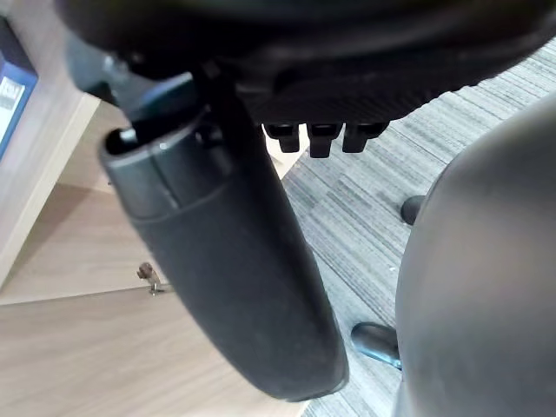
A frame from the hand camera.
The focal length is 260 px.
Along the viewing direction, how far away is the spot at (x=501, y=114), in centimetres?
The spot at (x=501, y=114) sits 50.3 centimetres from the camera.
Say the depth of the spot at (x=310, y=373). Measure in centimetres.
From where the picture was taken, the spot at (x=310, y=373) is about 6.9 centimetres away.
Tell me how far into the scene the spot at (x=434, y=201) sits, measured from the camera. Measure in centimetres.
Measured from the camera, the spot at (x=434, y=201) is 12.7 centimetres away.
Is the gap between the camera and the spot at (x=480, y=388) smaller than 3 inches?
nope
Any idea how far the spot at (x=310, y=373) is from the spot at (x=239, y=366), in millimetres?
The 3D distance between the spot at (x=310, y=373) and the spot at (x=239, y=366) comes to 19 millimetres.
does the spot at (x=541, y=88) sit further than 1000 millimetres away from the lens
nope
